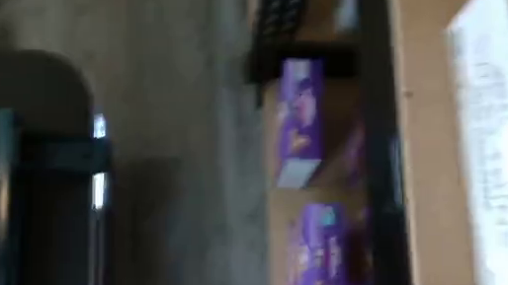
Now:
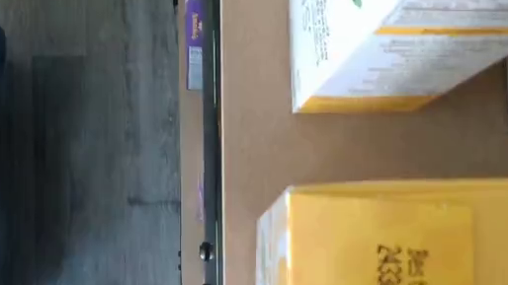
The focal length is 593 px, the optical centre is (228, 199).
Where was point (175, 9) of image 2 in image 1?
[258, 111]
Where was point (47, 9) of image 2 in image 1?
[143, 116]
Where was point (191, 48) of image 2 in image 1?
[288, 159]
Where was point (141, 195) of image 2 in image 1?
out of view
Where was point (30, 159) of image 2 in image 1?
[128, 253]
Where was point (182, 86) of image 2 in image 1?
[269, 184]
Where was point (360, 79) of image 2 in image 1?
out of view
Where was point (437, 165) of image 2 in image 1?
out of view
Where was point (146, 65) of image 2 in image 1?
[233, 163]
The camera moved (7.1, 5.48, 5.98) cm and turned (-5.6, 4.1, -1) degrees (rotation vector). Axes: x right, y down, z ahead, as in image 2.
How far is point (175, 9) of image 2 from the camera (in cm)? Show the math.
Match in image 1: (258, 111)
Lens distortion: small
Without the rotation = (258, 111) rotated by (5.6, -4.1, 1) degrees = (218, 51)
Shift in x = 218 − 175 = 43 px
Pixels from centre = 218 − 228 = -10 px
Depth = (focal length × move right − pixels from centre × move ahead) / shift = (593 × 7.1 − (-10) × 5.98) / 43 = (4210.3 − (-59.8)) / 43 = 4270.1 / 43 = 99.3 cm
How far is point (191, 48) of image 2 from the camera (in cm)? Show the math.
Match in image 1: (288, 159)
Lens distortion: small
Without the rotation = (288, 159) rotated by (5.6, -4.1, 1) degrees = (247, 101)
Shift in x = 247 − 191 = 56 px
Pixels from centre = 247 − 228 = 19 px
Depth = (focal length × move right − pixels from centre × move ahead) / shift = (593 × 7.1 − 19 × 5.98) / 56 = (4210.3 − 113.62) / 56 = 4096.68 / 56 = 73.2 cm
